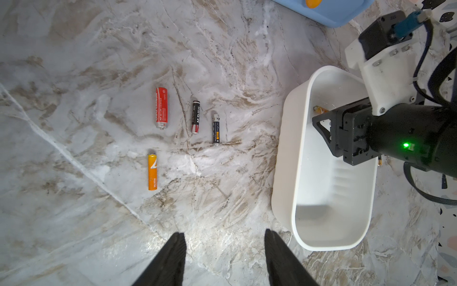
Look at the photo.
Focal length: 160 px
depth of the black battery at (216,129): 233mm
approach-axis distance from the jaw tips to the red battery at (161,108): 141mm
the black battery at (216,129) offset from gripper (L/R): 14mm left
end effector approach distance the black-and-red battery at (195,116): 154mm
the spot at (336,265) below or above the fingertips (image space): below
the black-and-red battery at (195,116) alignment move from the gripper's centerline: 42mm left, 25mm up
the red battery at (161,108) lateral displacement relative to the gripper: 81mm left
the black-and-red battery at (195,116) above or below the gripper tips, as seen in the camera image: above
